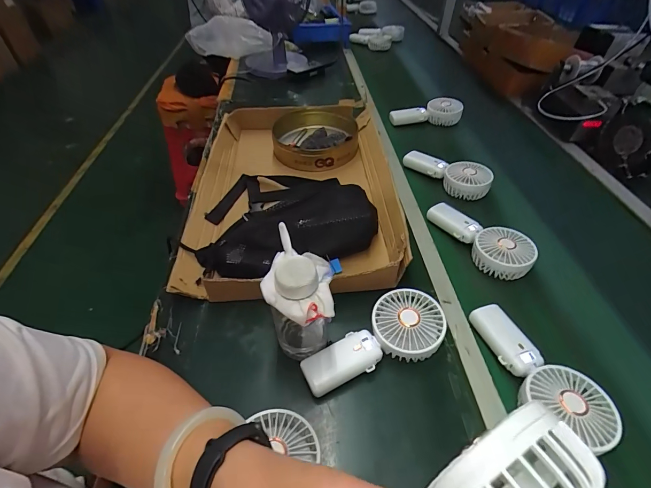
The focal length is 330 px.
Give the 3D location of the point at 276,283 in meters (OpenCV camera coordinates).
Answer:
(-0.049, 0.040, 0.333)

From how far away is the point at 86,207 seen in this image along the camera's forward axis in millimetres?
1675

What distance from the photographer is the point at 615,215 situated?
1.726 ft

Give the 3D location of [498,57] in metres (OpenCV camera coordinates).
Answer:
(0.492, -0.530, 0.944)

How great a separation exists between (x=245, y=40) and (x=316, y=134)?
486 mm

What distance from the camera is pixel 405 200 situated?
0.683 meters

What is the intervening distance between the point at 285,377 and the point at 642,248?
54.8 centimetres

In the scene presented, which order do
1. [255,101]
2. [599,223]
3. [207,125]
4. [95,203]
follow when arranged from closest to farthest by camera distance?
[599,223]
[255,101]
[207,125]
[95,203]

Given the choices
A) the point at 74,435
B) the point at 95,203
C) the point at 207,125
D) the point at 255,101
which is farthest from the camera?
the point at 95,203

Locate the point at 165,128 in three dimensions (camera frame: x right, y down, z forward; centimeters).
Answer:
(-61.2, -44.2, 127.2)

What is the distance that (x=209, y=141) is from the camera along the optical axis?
0.755 meters

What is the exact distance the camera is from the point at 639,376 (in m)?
0.426

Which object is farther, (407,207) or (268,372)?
(407,207)

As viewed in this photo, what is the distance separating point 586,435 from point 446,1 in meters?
1.648

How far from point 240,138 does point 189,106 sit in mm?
523

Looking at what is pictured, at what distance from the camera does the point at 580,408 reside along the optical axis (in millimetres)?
347

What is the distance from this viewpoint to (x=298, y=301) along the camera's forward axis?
0.331 m

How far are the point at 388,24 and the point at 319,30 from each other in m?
0.379

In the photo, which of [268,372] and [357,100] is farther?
[357,100]

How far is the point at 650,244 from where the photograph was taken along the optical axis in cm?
48.8

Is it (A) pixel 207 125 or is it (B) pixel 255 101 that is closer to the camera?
(B) pixel 255 101

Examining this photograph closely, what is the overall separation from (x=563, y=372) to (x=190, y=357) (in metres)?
0.448

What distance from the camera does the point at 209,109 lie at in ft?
3.868
